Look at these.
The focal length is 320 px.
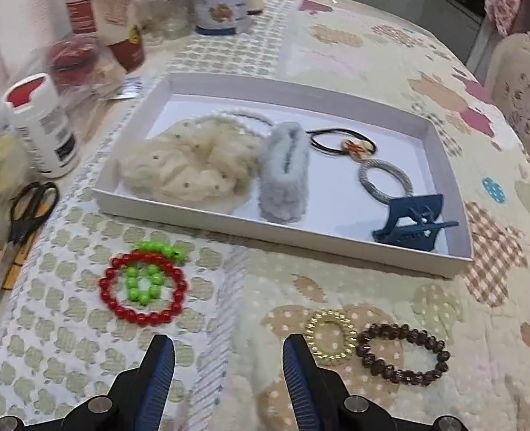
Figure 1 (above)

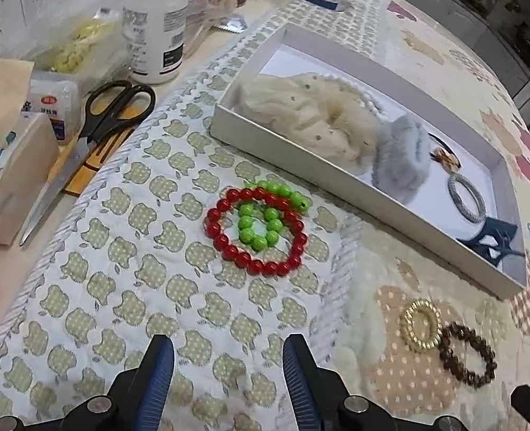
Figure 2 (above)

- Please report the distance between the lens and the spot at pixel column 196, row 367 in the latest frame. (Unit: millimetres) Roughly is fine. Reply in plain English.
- Looking through the camera, the spot at pixel column 196, row 367 in the latest frame is about 165 millimetres away.
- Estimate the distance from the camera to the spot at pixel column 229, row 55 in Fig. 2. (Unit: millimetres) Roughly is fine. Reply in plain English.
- The camera's distance to the spot at pixel column 229, row 55 in Fig. 2 comes out to 323 millimetres.
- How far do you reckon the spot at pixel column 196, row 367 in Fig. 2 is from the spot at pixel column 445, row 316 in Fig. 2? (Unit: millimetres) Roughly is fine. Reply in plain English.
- distance from the spot at pixel column 196, row 367 in Fig. 2 to the spot at pixel column 445, row 316 in Fig. 2 is roughly 204 millimetres
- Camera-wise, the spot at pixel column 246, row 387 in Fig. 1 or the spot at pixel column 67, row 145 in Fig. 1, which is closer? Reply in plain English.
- Out of the spot at pixel column 246, row 387 in Fig. 1 and the spot at pixel column 67, row 145 in Fig. 1, closest to the camera is the spot at pixel column 246, row 387 in Fig. 1.
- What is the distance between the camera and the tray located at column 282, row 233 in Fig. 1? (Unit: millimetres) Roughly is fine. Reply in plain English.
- The distance between the lens and the tray located at column 282, row 233 in Fig. 1 is 248 millimetres.
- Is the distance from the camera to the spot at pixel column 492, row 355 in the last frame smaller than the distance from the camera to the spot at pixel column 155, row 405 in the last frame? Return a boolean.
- False
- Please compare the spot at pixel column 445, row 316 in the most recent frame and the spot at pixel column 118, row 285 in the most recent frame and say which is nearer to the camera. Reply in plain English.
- The nearer to the camera, of the spot at pixel column 445, row 316 in the most recent frame and the spot at pixel column 118, row 285 in the most recent frame, is the spot at pixel column 118, row 285 in the most recent frame.
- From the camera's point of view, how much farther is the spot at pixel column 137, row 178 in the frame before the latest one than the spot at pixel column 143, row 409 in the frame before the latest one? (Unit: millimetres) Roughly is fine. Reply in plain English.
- Seen from the camera, the spot at pixel column 137, row 178 in the frame before the latest one lies further off than the spot at pixel column 143, row 409 in the frame before the latest one by about 195 millimetres.
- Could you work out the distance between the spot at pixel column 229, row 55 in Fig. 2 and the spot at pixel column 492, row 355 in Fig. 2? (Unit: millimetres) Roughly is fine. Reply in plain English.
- Going straight from the spot at pixel column 229, row 55 in Fig. 2 to the spot at pixel column 492, row 355 in Fig. 2 covers 395 millimetres.
